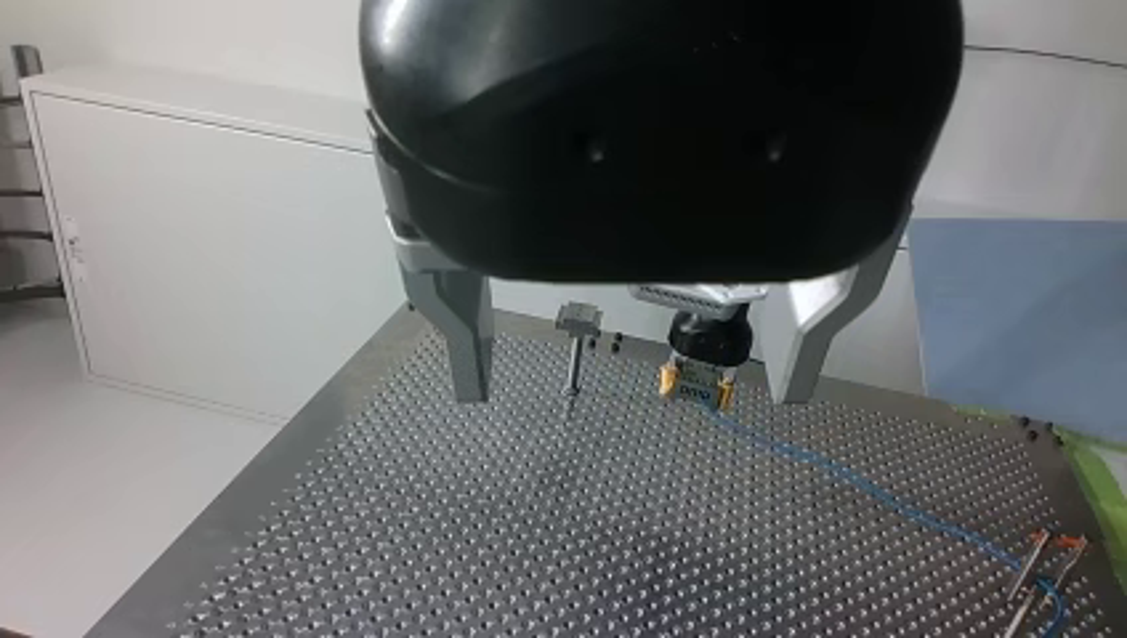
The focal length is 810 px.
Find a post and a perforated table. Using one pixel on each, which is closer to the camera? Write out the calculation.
Post: pixel (578, 349), depth ≈ 88.6 cm
Perforated table: pixel (506, 530), depth ≈ 70.5 cm
Comparison: 70.5 < 88.6
Closer to the camera: perforated table
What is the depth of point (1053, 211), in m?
1.461
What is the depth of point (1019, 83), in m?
1.383
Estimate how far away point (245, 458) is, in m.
1.748
